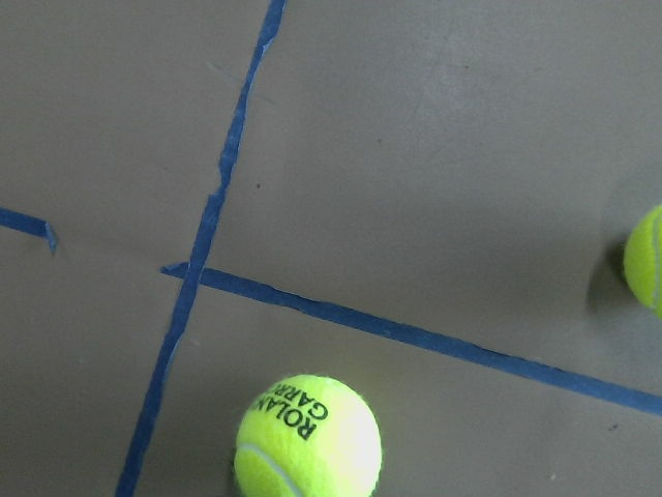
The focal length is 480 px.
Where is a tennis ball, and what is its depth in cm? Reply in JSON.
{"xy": [308, 442], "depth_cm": 20.1}
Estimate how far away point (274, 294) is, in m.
0.269
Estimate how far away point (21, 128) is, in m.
0.282
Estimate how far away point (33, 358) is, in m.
0.271
